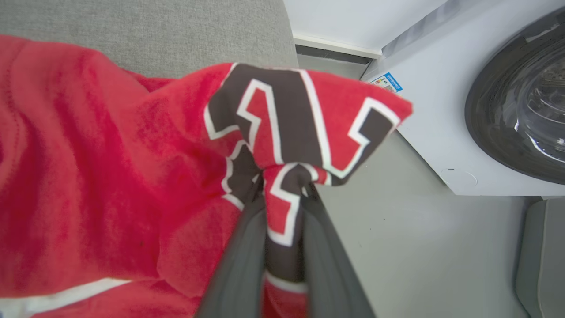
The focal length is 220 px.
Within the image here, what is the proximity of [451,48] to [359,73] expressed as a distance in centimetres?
29.4

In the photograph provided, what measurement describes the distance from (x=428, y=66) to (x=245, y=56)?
678 mm

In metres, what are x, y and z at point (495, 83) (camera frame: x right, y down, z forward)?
(0.557, -0.187, 0.534)

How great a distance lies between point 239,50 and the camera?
0.19 metres

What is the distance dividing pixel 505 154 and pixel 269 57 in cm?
85.9

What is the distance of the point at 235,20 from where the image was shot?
0.19 meters

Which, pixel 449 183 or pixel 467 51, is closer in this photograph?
pixel 467 51

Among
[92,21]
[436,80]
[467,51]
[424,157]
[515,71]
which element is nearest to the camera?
[92,21]

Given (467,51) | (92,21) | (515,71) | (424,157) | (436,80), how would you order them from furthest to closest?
(424,157), (436,80), (467,51), (515,71), (92,21)

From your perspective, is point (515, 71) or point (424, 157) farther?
point (424, 157)

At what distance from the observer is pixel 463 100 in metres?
0.65

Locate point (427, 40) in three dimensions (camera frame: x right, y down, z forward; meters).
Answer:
(0.417, -0.328, 0.599)

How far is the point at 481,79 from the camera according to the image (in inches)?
21.95

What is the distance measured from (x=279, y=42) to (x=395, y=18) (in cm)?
57.8

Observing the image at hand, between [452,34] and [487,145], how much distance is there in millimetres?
392

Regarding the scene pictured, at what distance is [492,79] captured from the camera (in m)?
0.53

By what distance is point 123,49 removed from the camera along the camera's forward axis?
0.468 ft

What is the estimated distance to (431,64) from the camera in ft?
2.05

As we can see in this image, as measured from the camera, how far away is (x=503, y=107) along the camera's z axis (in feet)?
1.77

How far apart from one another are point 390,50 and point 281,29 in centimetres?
65.7

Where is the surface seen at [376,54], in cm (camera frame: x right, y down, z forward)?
(34.0, -36.0, 75.7)

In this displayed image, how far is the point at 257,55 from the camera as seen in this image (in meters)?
0.20

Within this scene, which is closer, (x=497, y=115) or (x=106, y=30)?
(x=106, y=30)
